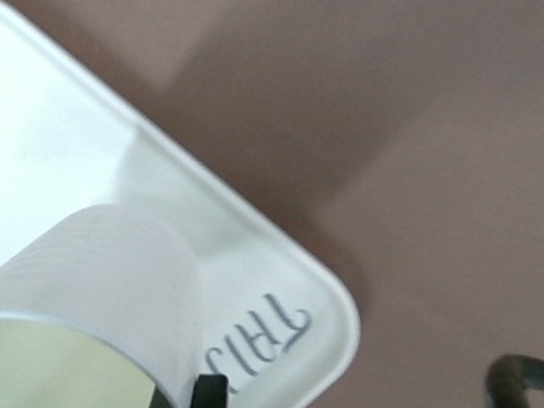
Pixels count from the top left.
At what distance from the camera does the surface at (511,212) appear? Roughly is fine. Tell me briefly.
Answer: Close to 253 millimeters.
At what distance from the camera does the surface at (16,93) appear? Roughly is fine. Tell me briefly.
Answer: Close to 232 millimeters.
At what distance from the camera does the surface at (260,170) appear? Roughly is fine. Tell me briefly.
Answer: Close to 247 millimeters.
